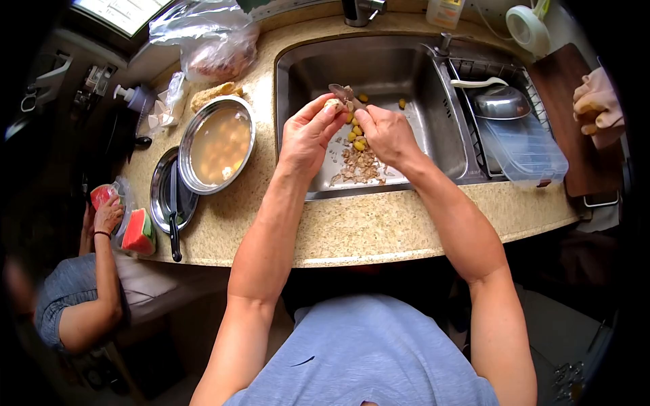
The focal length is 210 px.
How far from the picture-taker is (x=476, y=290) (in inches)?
8.98

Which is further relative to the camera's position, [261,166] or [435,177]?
[261,166]

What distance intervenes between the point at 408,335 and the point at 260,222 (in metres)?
0.275

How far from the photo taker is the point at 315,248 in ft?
1.155

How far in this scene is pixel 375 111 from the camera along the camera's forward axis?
287 mm

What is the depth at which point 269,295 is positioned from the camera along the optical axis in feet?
1.013

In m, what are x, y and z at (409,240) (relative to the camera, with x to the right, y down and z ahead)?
(0.149, 0.051, 0.317)

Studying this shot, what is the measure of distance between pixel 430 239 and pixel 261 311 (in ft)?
0.972

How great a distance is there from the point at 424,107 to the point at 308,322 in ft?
1.987

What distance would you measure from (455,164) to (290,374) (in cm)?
48.8

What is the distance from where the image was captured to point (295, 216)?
322 millimetres

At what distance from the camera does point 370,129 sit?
29.1 centimetres

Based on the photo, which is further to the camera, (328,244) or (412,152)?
(328,244)

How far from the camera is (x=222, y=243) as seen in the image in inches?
15.46

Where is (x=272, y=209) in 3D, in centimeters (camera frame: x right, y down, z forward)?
(-6.5, -0.1, 30.2)

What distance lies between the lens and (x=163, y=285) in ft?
1.739

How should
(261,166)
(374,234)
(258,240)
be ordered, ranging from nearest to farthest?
(258,240), (374,234), (261,166)

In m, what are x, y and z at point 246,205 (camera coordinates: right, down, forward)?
(-0.136, -0.007, 0.383)

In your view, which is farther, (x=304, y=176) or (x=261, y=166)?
(x=261, y=166)

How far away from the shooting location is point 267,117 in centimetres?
38.2

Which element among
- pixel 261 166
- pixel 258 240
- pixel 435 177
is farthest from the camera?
pixel 261 166

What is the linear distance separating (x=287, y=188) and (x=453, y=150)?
36.5 centimetres

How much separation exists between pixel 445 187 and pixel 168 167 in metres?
0.616
